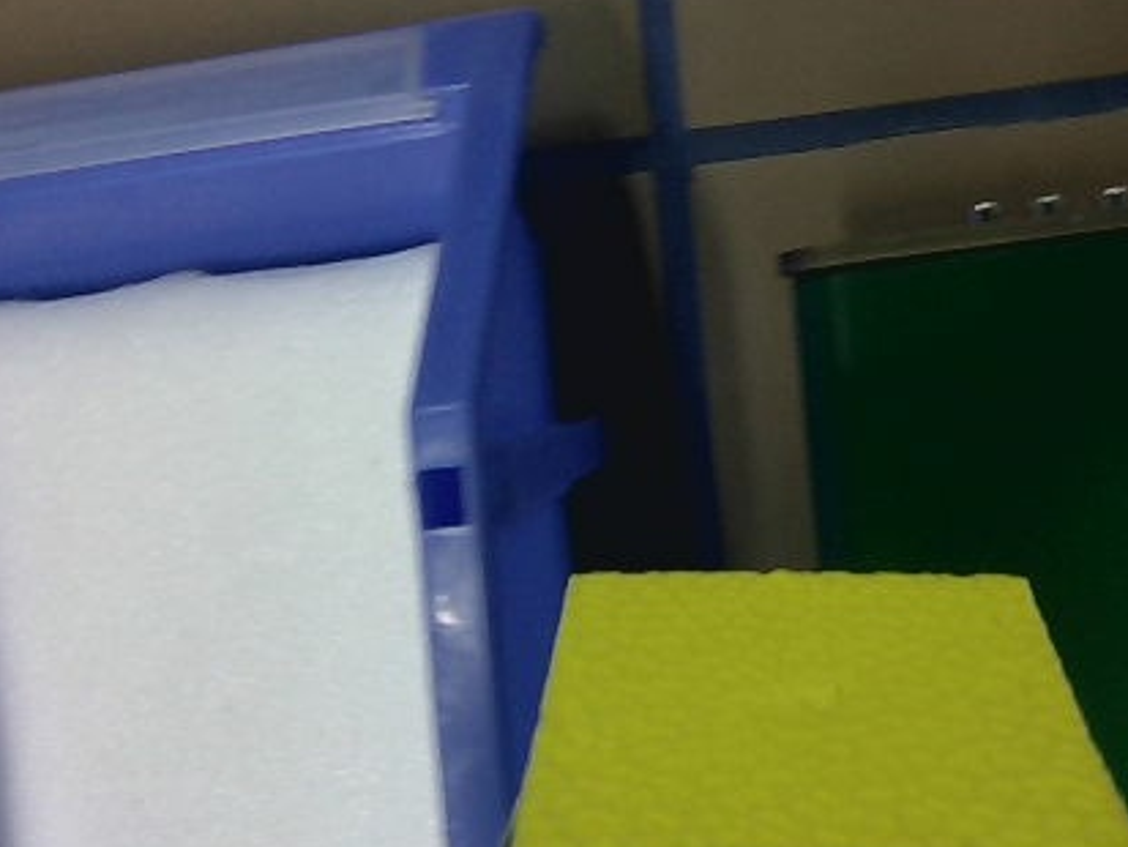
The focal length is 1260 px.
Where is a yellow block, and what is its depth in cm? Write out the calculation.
Position in the image: (828, 823)
Edges: (520, 814), (1126, 814)
Size in the image = 1126 - 520 = 606 px
Actual size: about 6.1 cm
Distance from the camera = focal length * actual size / size in the image = 1260 * 6.1 / 606 = 12.7 cm
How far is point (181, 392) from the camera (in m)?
0.33
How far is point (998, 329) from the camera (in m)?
0.28
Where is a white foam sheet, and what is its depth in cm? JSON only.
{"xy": [165, 465], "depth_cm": 33.3}
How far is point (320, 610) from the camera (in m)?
0.33
